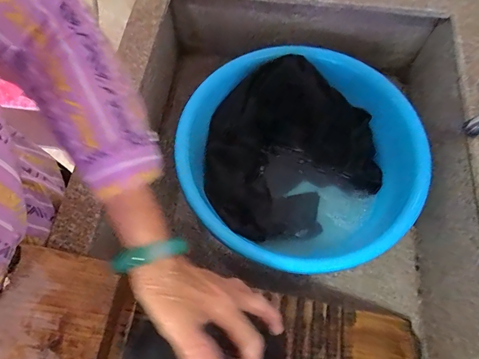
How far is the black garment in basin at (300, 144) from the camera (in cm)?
54.1
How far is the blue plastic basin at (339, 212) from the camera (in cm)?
52.2
